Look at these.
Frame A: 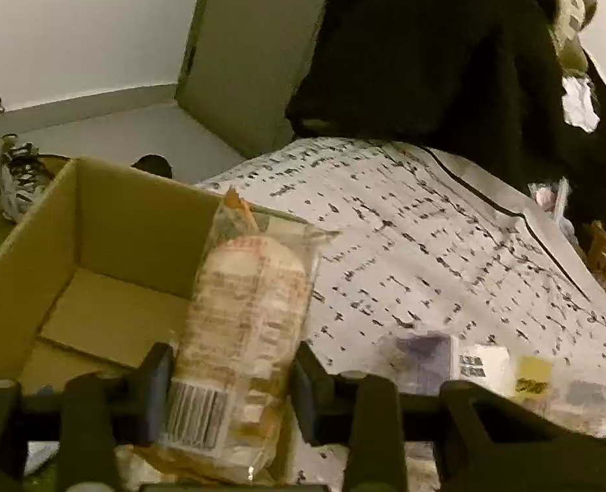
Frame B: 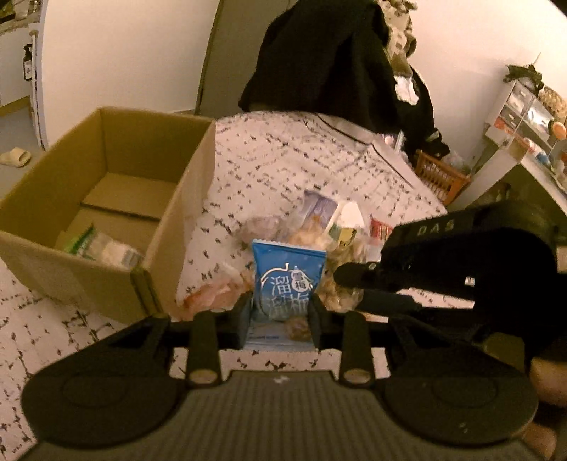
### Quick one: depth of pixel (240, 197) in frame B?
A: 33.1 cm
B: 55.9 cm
A

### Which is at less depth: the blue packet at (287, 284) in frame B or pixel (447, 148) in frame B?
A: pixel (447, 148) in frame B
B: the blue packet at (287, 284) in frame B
B

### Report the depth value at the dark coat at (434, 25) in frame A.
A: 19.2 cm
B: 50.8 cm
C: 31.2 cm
B

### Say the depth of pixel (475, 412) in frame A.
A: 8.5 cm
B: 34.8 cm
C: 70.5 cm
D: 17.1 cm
A

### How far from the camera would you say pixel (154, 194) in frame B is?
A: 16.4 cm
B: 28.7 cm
B

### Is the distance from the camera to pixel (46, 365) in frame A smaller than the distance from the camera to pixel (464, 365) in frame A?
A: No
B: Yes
B

